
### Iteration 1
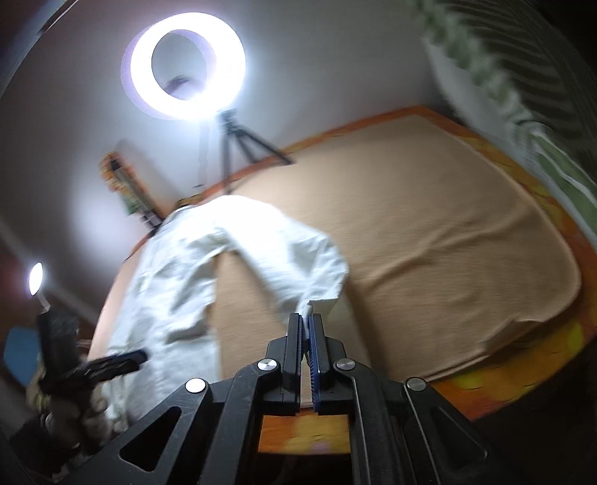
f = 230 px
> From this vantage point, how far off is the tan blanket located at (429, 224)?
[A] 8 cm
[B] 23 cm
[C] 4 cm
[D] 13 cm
B

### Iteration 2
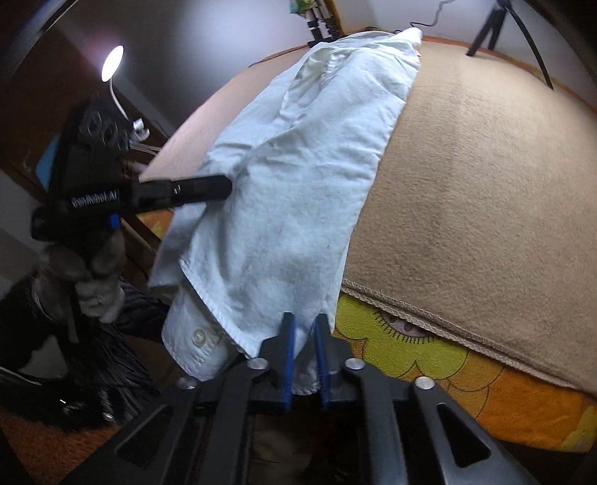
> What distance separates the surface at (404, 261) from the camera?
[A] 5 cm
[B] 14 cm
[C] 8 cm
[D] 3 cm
B
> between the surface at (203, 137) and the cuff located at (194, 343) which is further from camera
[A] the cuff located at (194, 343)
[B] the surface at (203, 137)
B
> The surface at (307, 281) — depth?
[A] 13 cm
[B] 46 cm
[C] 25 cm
A

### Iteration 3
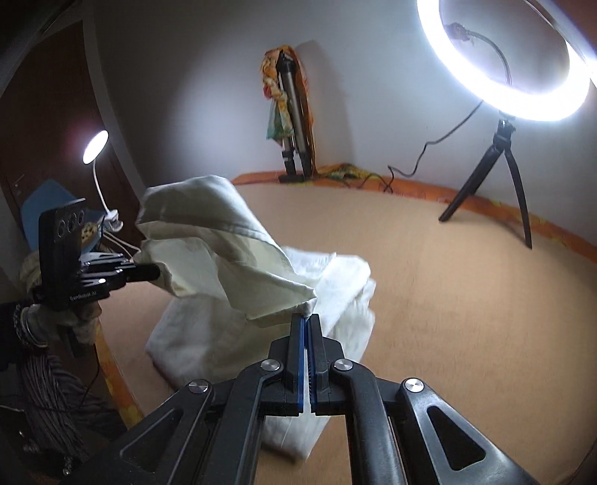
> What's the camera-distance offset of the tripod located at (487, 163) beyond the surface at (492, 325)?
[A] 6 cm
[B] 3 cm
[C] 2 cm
A

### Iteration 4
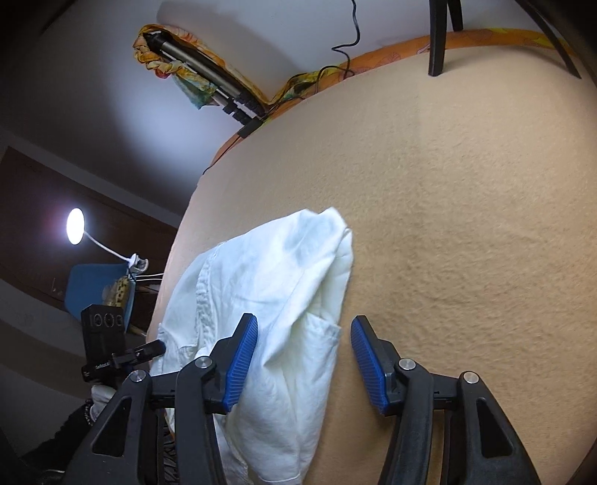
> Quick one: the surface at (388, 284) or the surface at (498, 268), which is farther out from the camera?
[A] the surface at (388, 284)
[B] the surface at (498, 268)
A
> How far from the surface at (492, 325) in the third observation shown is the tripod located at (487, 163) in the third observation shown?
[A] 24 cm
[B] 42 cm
A
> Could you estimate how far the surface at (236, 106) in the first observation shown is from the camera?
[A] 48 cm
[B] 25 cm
A
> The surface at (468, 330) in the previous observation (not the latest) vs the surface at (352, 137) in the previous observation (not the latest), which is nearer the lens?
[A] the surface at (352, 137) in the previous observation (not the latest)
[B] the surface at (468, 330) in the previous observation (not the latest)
B
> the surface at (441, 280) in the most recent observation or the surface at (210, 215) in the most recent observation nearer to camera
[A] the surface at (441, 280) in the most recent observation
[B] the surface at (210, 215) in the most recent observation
A
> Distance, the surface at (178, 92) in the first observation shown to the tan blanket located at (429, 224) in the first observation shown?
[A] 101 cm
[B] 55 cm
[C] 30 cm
B
